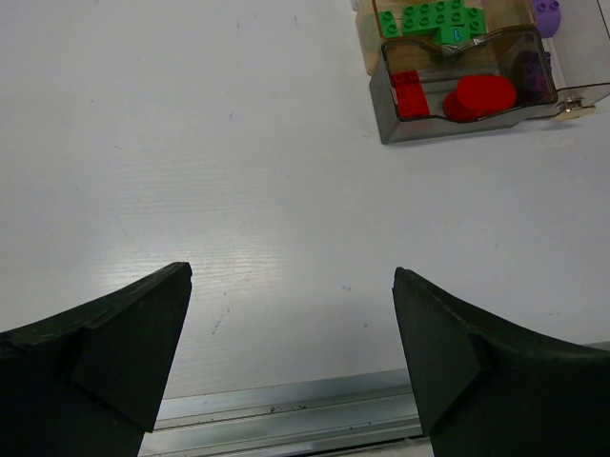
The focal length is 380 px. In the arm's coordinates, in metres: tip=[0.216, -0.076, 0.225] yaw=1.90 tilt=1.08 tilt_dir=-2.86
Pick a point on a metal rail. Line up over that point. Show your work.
Metal rail: at (286, 413)
Where the gripper would land: (277, 292)
Gap right in the picture ≈ 0.010 m
Gap up in the picture ≈ -0.113 m
Picture right, in the arm's axes = (cos(yaw), sin(yaw)) = (cos(1.90), sin(1.90)) = (-0.323, 0.946)
Picture up, in the arm's axes = (-sin(yaw), cos(yaw)) = (-0.946, -0.323)
Move = gap right × picture right + gap up × picture up = 0.010 × (-0.323, 0.946) + (-0.113) × (-0.946, -0.323) = (0.104, 0.046) m
Goal = tip + move = (0.216, -0.076) + (0.104, 0.046) = (0.320, -0.030) m
Distance to move = √(0.104² + 0.046²) = 0.114 m
Lined up already (within 0.02 m)? 0.114 ≥ 0.02, so no
